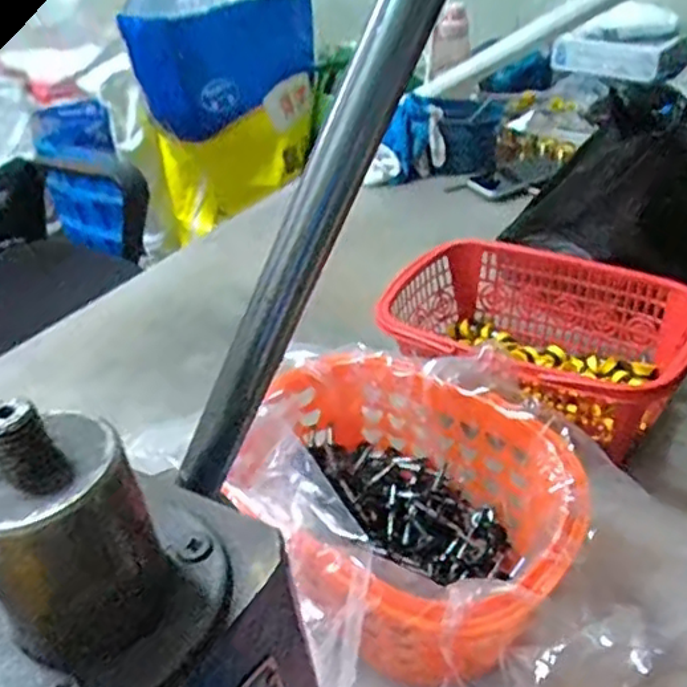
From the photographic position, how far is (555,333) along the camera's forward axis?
784 mm

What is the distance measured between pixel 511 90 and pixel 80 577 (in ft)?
4.850

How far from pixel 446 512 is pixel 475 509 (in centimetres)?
2.6

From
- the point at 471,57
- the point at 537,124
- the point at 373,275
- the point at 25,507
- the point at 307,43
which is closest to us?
the point at 25,507

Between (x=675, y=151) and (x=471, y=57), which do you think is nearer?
(x=675, y=151)

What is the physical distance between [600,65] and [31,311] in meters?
1.401

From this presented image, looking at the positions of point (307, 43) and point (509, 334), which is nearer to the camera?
point (509, 334)

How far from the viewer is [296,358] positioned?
593 millimetres

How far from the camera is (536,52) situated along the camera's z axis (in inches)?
53.46

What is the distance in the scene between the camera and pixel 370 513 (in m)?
0.577

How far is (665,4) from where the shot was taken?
1270 mm

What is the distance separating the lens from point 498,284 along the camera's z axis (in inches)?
31.05

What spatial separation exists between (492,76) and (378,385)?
1.062m

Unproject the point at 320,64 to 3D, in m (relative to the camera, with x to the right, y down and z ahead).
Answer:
(-0.049, -0.607, 1.610)

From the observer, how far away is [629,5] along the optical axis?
4.411 ft

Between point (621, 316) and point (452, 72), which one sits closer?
point (621, 316)

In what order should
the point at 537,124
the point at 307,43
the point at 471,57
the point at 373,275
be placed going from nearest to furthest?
the point at 373,275 < the point at 537,124 < the point at 471,57 < the point at 307,43

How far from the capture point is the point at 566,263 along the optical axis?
73.5 centimetres

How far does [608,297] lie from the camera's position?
28.57 inches

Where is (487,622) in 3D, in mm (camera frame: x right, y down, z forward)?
(79, 153, 399)

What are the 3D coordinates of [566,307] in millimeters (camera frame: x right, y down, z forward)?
(233, -38, 758)

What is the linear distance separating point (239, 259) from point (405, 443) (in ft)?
1.440

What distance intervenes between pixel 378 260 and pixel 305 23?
802 millimetres
